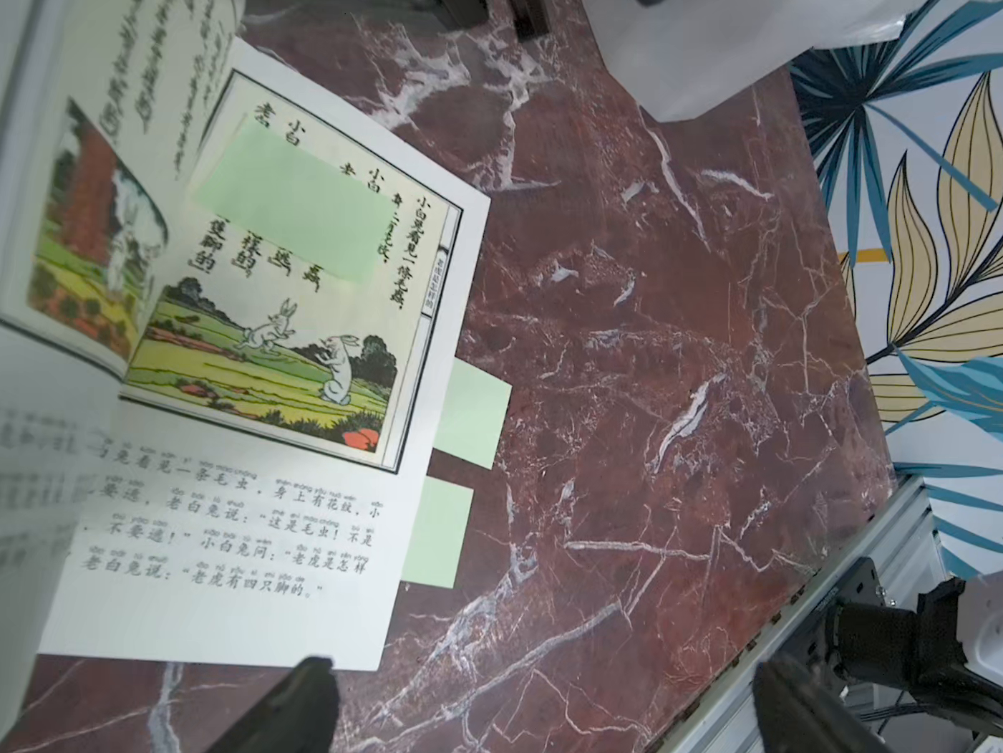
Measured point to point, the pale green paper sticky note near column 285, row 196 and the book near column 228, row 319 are 2.6 inches apart.
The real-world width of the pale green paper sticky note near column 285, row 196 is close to 2.0 inches.
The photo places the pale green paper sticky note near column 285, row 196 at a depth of 9.5 inches.
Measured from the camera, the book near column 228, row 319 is 8.7 inches away.
